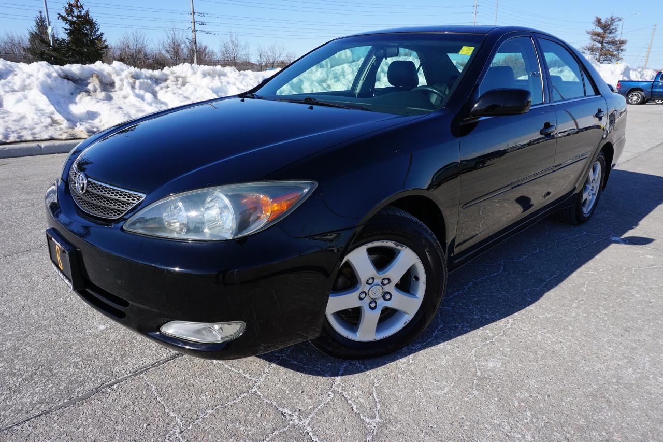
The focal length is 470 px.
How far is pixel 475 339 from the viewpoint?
240 centimetres

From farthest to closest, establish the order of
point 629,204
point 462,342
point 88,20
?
1. point 88,20
2. point 629,204
3. point 462,342

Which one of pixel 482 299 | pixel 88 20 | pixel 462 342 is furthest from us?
pixel 88 20

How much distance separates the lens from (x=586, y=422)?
6.08 feet

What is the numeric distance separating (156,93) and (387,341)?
10.4 metres

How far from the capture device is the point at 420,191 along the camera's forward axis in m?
2.15

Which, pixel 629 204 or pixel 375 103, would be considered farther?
pixel 629 204

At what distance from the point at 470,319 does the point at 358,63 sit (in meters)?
1.94

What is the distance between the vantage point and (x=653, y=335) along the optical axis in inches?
97.6

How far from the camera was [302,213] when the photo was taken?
1.75 meters

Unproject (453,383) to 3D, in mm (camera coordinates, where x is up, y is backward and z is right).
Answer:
(-716, -2061, 541)

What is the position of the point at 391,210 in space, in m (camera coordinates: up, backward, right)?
(0.05, -2.09, 0.27)

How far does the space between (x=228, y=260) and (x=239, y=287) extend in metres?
0.11

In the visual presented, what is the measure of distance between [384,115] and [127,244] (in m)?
1.36

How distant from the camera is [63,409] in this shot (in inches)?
72.9

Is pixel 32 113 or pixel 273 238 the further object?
pixel 32 113

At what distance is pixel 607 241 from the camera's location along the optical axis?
3.83m

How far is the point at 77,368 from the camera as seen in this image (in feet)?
6.88

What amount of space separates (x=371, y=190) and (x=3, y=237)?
3103mm

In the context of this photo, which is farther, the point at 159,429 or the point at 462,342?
the point at 462,342

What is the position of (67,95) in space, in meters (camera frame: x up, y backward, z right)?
(2.52, -9.39, -5.31)

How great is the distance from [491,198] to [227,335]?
1.68 metres

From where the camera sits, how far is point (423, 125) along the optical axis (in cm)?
223
